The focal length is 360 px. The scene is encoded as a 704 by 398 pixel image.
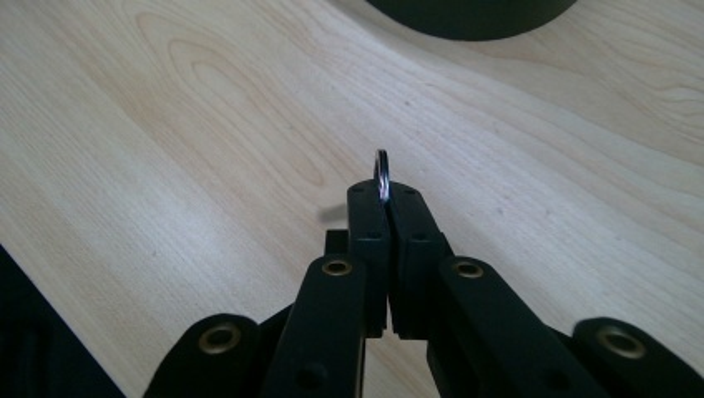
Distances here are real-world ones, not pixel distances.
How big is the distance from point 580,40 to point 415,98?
93 millimetres

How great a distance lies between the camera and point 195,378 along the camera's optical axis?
0.050 meters

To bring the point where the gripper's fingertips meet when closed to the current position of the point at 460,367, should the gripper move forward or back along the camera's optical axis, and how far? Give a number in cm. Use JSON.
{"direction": "back", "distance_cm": 4.7}

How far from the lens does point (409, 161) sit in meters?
0.180

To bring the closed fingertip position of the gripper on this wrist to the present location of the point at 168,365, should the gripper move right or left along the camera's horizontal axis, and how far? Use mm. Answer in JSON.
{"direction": "left", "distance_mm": 36}

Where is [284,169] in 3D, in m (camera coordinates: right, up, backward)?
(-0.034, 0.015, -0.183)

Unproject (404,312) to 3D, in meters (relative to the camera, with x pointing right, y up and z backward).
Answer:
(0.012, -0.026, -0.082)

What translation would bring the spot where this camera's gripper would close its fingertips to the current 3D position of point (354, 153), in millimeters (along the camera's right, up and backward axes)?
(-7, 29, -70)

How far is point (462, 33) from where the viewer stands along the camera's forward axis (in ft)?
0.614

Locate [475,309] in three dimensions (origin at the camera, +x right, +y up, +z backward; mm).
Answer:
(21, -19, -62)

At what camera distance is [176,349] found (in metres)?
0.055

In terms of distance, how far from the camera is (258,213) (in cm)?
17.9

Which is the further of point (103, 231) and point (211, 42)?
point (211, 42)

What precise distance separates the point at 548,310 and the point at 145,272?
0.624 feet

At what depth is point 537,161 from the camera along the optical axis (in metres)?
0.175

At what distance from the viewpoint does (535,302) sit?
16.1 centimetres

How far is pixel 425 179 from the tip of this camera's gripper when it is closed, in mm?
72

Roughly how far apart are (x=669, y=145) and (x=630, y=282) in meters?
0.071

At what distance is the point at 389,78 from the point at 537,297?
0.422 feet

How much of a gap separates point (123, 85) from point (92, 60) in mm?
27

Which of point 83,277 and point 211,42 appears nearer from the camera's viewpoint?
point 83,277

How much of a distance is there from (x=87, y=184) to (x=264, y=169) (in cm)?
9.6

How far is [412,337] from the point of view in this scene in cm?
8.3

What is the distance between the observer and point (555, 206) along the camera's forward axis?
17.0cm
